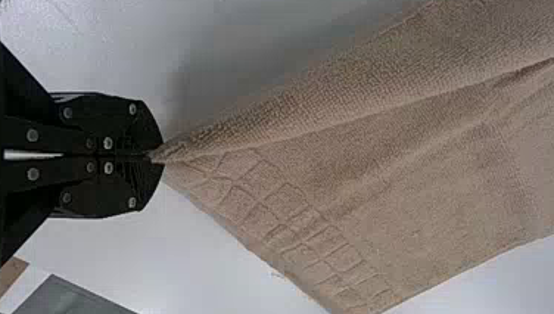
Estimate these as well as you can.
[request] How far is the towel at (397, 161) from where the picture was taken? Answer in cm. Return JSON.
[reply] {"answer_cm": 24.5}
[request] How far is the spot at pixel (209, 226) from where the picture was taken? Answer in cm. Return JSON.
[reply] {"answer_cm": 27.2}
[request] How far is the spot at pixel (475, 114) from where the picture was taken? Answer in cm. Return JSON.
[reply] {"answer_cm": 23.0}
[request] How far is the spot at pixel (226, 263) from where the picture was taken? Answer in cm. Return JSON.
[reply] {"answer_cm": 29.7}
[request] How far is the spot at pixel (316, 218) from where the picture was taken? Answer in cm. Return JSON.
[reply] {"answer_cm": 26.7}
